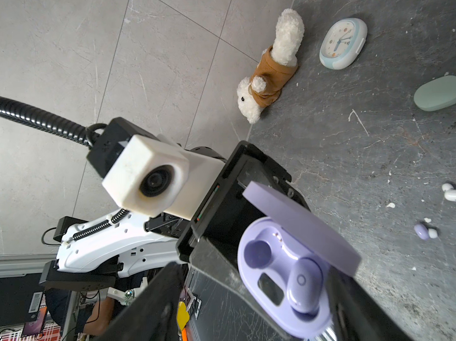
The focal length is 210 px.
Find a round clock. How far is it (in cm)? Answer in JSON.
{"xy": [346, 36], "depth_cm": 47.4}
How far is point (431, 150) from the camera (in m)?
0.336
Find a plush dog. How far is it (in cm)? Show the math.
Pixel: (259, 90)
Edge pixels: (244, 115), (301, 20)
Apparent span = √((301 - 244)² + (115 - 20)²) = 111 px
Real span ≈ 29.4 cm
Depth = focal length · real span / apparent span = 210 · 29.4 / 111 = 55.6 cm
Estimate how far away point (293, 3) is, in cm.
71.1
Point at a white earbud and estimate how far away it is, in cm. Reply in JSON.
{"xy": [454, 194], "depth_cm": 29.7}
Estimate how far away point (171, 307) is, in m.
0.081
